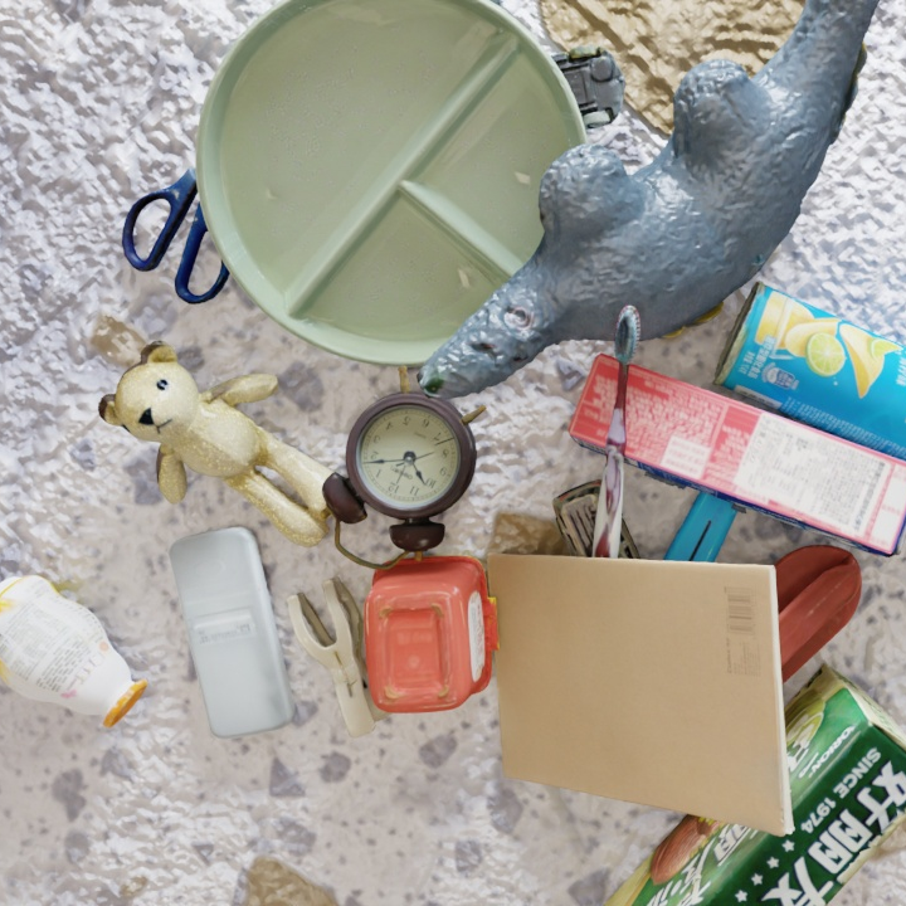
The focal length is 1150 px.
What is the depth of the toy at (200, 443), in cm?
71.5
